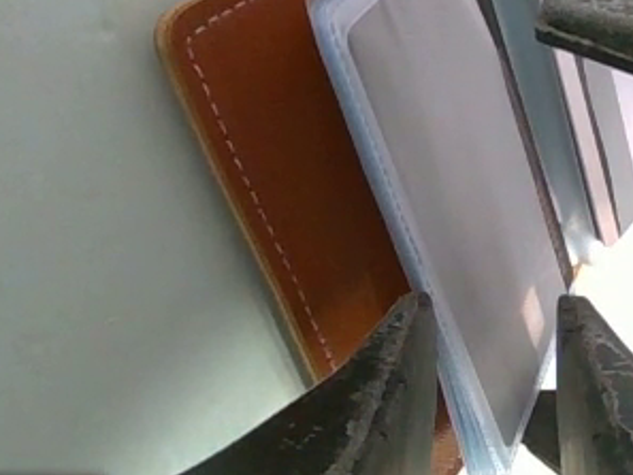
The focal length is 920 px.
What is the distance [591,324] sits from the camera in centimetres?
12.2

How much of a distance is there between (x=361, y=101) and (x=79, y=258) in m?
0.046

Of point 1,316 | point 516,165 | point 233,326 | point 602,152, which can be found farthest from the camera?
point 602,152

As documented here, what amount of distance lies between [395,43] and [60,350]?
0.067 m

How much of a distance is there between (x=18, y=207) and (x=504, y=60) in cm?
9.7

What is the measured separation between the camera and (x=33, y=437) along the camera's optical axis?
0.400 ft

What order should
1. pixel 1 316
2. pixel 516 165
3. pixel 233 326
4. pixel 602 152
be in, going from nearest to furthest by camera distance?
pixel 1 316 < pixel 233 326 < pixel 516 165 < pixel 602 152

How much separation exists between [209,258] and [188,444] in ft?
0.088

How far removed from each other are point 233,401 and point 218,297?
0.017 metres

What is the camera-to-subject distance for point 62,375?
12.5 centimetres

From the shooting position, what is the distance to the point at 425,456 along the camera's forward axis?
12.3cm

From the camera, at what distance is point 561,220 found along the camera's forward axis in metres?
0.196

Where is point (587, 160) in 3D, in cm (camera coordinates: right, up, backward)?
(6.0, 1.7, -19.6)

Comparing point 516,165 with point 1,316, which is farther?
point 516,165

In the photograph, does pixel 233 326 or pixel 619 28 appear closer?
pixel 619 28

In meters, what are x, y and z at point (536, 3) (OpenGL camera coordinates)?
(0.044, 0.047, -0.178)

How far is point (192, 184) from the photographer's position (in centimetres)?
13.7

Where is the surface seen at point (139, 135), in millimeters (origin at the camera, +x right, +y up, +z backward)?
(-23, 14, -131)

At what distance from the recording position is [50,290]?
12.3cm

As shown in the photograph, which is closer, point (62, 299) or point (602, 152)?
point (62, 299)

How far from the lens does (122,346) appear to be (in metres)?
0.131

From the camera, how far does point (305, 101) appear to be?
146 mm
